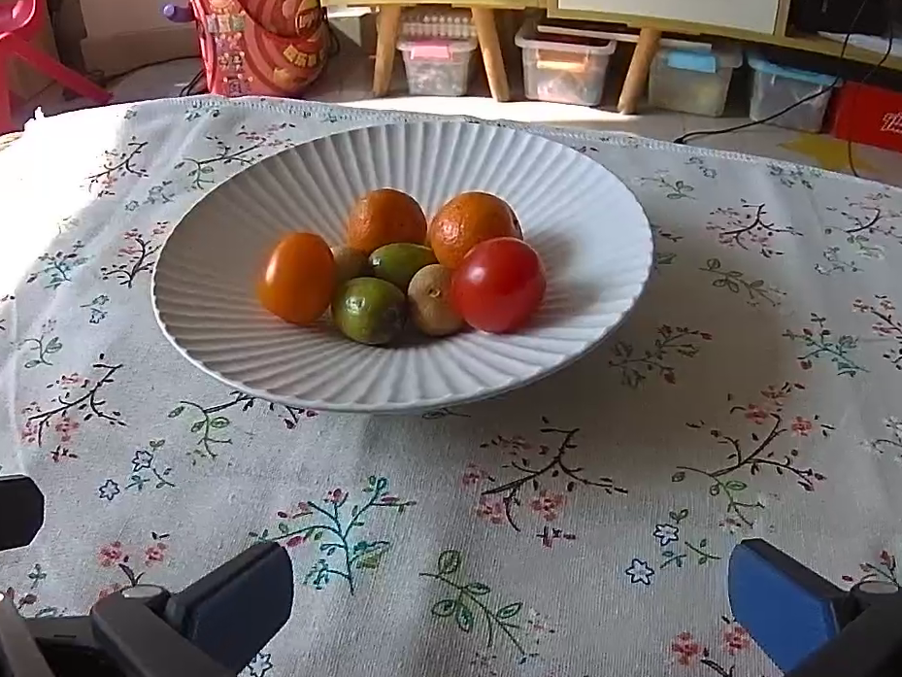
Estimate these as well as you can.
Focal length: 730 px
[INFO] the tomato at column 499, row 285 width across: 34mm
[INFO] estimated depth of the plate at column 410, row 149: 369mm
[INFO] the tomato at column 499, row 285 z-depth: 265mm
